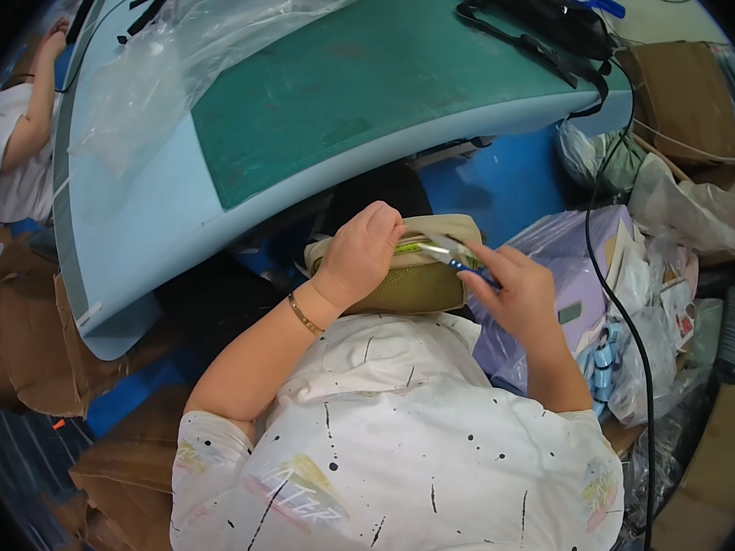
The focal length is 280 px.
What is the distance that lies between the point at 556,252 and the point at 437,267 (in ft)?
2.215

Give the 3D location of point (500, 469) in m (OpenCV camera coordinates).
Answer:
(0.108, 0.159, 0.171)

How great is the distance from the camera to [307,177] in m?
0.351

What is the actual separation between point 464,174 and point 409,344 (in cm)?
92.8

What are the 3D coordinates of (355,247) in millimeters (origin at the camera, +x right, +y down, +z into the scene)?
(-12, -27, 277)

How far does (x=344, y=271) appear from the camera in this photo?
280 millimetres

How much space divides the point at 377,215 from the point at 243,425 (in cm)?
27.2

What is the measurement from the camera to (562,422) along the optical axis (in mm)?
224

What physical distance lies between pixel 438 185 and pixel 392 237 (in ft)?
2.823

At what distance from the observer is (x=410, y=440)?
0.200 m

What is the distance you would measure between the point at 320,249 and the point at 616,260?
34.81 inches

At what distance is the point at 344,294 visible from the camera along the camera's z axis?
28.5 cm

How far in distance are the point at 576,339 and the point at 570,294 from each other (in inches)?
5.52

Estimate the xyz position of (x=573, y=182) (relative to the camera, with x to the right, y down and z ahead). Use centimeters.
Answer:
(93.5, -43.9, 98.0)

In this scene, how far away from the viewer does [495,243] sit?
3.503 feet

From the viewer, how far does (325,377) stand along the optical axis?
0.313 m

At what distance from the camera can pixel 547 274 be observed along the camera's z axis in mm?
259

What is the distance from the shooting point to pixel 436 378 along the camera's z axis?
273 mm
